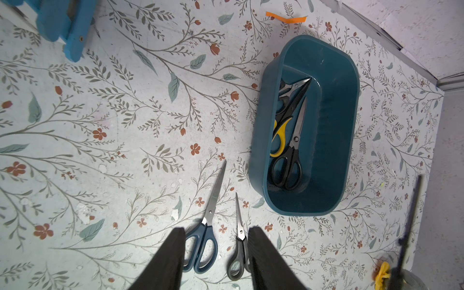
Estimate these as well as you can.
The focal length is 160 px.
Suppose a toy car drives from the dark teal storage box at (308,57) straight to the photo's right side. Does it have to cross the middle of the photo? No.
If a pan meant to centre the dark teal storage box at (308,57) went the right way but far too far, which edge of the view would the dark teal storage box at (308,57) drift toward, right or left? Left.
